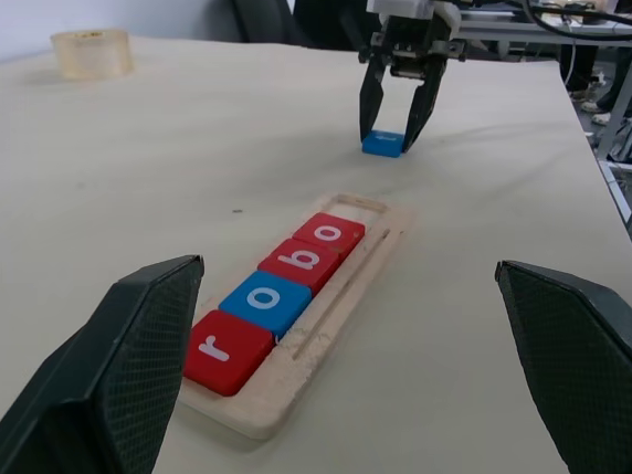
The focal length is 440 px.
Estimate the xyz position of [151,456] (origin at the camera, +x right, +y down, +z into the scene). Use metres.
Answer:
(-0.028, 0.037, 0.072)

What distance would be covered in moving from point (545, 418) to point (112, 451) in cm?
7.7

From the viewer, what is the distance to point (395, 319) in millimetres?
216

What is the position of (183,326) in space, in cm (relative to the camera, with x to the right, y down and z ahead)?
(-2.7, 1.9, 9.0)

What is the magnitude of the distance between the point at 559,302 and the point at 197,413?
0.139m

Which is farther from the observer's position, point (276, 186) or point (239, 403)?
point (276, 186)

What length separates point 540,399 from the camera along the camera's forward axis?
82 mm

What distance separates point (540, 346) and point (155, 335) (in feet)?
0.233

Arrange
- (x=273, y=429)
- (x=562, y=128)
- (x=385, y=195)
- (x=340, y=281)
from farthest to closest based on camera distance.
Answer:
(x=562, y=128) > (x=385, y=195) > (x=340, y=281) > (x=273, y=429)

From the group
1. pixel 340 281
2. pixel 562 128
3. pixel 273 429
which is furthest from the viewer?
pixel 562 128

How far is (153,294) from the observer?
7.4cm

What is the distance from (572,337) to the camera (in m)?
0.072

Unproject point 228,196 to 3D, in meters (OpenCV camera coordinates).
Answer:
(-0.064, -0.030, 0.316)

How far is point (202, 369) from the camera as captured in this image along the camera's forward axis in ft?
0.543

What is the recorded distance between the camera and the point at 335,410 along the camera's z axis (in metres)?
0.170

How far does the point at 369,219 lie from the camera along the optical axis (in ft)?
0.919

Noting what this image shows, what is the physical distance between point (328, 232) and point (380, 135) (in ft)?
0.531

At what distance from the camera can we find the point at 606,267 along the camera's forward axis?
250mm

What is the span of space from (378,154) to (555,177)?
0.146 metres

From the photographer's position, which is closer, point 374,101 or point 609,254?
point 609,254

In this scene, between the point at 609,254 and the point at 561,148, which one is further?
the point at 561,148

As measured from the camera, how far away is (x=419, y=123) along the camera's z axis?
1.184ft
